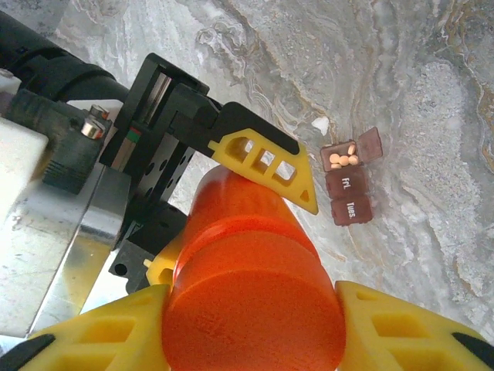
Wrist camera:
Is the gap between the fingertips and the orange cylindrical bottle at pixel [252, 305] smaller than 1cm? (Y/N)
N
